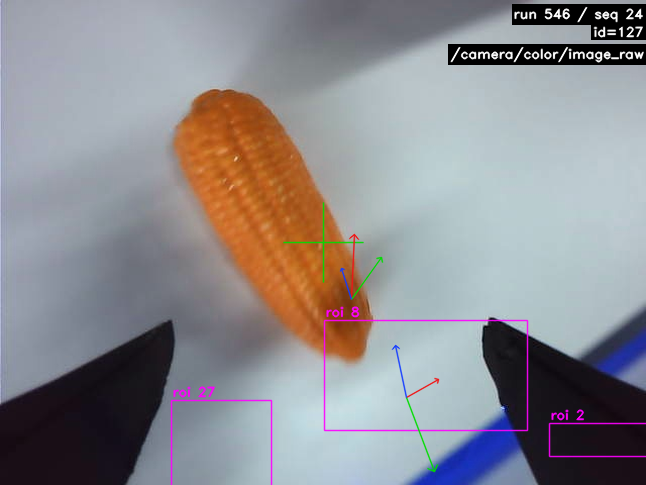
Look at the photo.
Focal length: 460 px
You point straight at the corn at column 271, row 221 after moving 24 mm left and 14 mm up.
